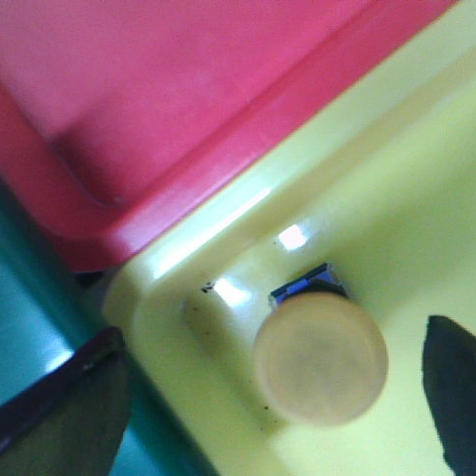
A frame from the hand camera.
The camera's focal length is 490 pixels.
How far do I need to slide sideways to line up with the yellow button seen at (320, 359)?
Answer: Right by 11mm.
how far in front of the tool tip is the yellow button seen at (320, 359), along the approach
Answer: 17mm.
